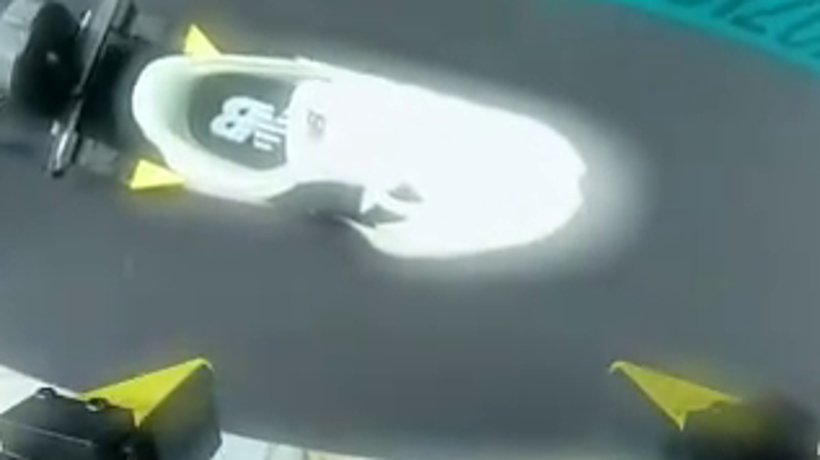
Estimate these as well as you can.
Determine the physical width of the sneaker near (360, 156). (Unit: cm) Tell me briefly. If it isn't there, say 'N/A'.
8.9 cm wide.
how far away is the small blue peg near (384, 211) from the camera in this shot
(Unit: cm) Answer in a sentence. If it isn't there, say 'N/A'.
N/A
